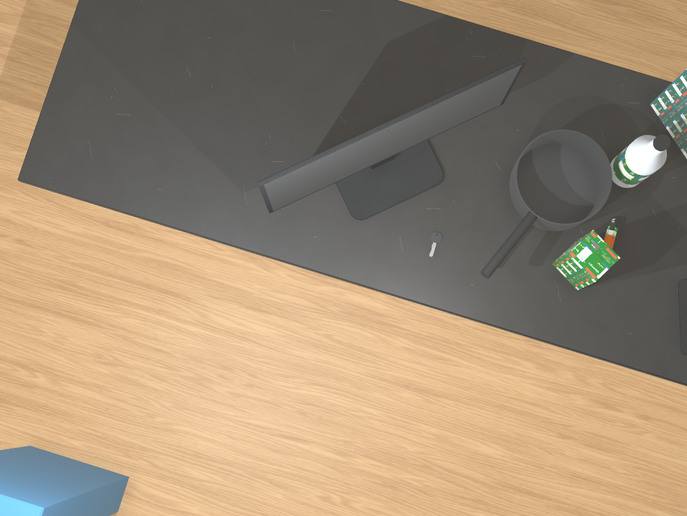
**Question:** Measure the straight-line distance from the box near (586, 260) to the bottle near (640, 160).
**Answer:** 0.23 metres

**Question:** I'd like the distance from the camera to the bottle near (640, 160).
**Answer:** 2.45 metres

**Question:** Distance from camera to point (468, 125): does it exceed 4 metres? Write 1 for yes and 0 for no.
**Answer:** 0

